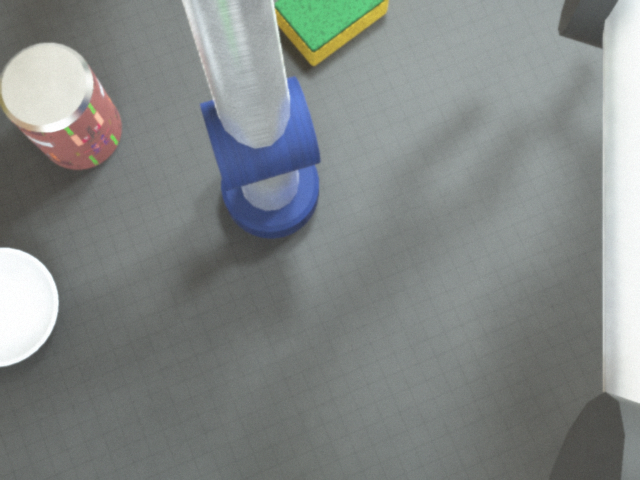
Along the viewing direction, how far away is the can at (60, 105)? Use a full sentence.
The distance from the camera to the can at (60, 105) comes out to 66.4 centimeters.
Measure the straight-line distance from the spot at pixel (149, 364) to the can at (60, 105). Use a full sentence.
The vector from the spot at pixel (149, 364) to the can at (60, 105) has a length of 22.8 centimeters.
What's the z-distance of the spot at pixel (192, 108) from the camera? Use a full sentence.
The depth of the spot at pixel (192, 108) is 78.0 centimeters.
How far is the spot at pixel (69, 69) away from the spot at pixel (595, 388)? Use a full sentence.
The distance from the spot at pixel (69, 69) to the spot at pixel (595, 388) is 50.5 centimeters.
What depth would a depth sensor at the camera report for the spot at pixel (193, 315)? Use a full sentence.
The z-distance from the camera to the spot at pixel (193, 315) is 74.2 centimeters.
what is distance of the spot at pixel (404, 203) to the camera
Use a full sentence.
The range from the camera to the spot at pixel (404, 203) is 76.3 centimeters.
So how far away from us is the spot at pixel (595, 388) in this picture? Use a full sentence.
Along the camera's viewing axis, the spot at pixel (595, 388) is 73.1 centimeters out.
